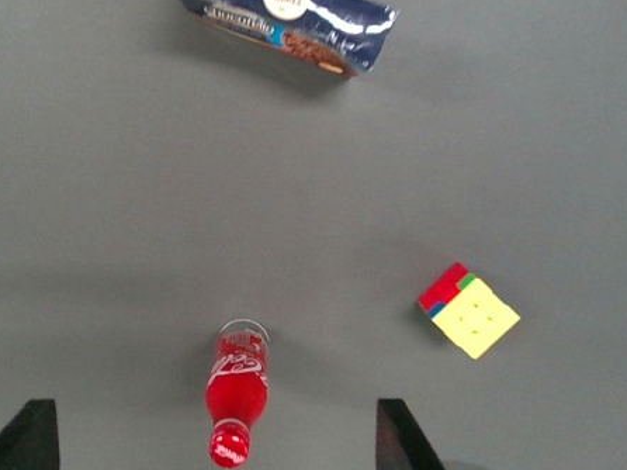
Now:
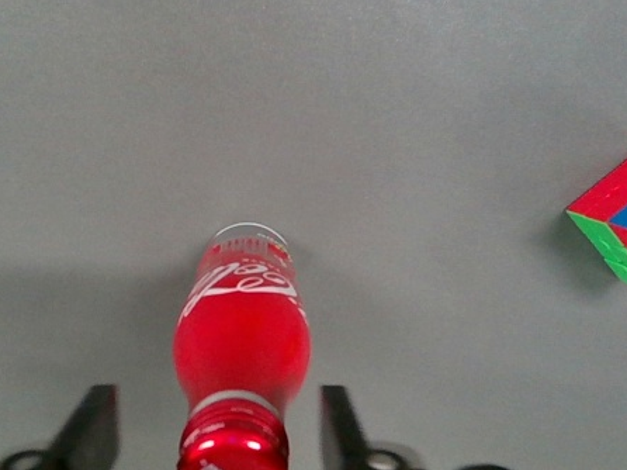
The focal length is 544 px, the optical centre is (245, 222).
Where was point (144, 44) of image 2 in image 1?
[178, 231]
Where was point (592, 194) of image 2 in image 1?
[428, 292]
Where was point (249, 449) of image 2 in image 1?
[235, 441]
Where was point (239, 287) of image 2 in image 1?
[232, 370]
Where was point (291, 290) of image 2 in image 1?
[258, 366]
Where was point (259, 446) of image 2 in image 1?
[238, 440]
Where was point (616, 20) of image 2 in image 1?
[431, 200]
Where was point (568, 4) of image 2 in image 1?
[403, 194]
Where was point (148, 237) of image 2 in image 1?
[187, 329]
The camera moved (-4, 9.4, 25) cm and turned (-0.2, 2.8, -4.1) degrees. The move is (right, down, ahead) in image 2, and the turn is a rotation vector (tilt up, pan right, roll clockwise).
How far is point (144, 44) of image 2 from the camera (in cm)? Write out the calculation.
Match in image 1: (178, 231)
Lens distortion: small
Corrected for the turn = (178, 231) rotated by (0.2, -2.8, 4.1) degrees = (150, 223)
Disparity in y = 223 - 44 = 179 px
Pixels from centre = 223 - 222 = 1 px
Depth = (focal length * move down - pixels from centre * move ahead) / disparity = (544 * 9.4 - 1 * 25) / 179 = (5113.6 - 25) / 179 = 5088.6 / 179 = 28.4 cm
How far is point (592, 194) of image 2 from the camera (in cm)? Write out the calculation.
Match in image 1: (428, 292)
Lens distortion: small
Corrected for the turn = (428, 292) rotated by (0.2, -2.8, 4.1) degrees = (394, 301)
Disparity in x = 394 - 592 = -198 px
Pixels from centre = 394 - 245 = 149 px
Depth = (focal length * move right - pixels from centre * move ahead) / disparity = (544 * (-4) - 149 * 25) / (-198) = (-2176 - 3725) / (-198) = -5901 / (-198) = 29.8 cm
